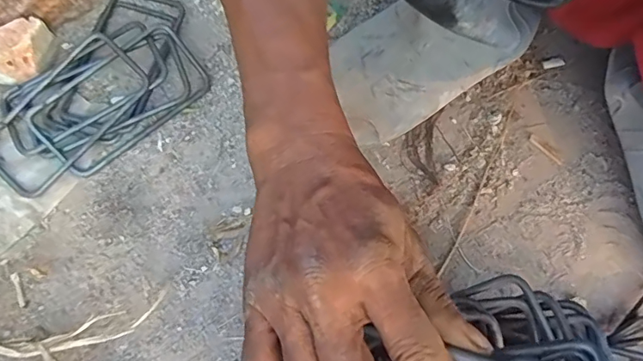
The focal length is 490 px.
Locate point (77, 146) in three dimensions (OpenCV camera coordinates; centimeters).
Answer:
(-21.0, -3.0, 43.4)

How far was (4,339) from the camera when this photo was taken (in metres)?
0.388

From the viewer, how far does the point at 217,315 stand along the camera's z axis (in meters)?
0.395

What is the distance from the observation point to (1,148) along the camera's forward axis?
442mm

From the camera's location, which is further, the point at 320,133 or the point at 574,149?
the point at 574,149

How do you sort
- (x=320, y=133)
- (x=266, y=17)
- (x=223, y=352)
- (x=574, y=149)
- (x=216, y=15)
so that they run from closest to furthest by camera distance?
(x=320, y=133) < (x=266, y=17) < (x=223, y=352) < (x=574, y=149) < (x=216, y=15)

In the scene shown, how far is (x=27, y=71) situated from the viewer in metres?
0.448

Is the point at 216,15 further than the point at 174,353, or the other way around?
the point at 216,15

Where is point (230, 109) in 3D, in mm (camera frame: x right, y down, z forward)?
(-84, -67, 459)

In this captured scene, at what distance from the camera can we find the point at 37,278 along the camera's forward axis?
40.7 cm

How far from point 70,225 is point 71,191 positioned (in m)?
0.030

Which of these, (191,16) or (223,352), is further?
(191,16)

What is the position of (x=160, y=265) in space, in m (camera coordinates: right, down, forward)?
(-0.131, 0.068, 0.410)

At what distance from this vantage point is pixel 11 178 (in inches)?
16.97

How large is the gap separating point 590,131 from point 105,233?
0.439 meters

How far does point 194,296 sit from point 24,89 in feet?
0.802

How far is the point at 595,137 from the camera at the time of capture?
0.439 metres

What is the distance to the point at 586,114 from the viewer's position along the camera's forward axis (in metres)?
0.445

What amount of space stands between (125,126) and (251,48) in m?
0.236

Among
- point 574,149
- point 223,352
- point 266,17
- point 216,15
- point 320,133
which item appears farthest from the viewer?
point 216,15

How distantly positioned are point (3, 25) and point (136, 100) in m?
0.140

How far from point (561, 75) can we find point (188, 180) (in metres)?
0.362

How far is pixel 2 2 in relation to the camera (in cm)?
43.0
